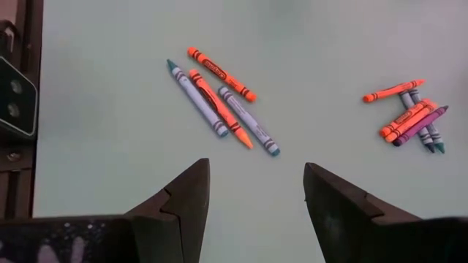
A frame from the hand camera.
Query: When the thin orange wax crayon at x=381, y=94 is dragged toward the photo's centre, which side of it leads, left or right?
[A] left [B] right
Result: A
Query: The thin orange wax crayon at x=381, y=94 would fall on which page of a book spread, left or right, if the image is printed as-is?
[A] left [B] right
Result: B
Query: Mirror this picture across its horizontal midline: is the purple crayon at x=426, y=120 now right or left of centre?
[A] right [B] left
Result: A
